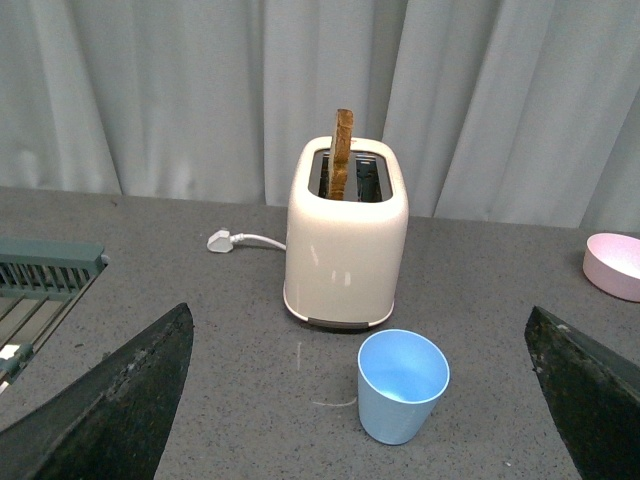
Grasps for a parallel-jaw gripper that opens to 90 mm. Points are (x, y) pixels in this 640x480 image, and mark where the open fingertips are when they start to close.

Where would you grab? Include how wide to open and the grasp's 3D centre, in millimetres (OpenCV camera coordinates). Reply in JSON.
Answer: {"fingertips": [[350, 366], [449, 398]], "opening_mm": 90, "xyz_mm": [70, 122, 356]}

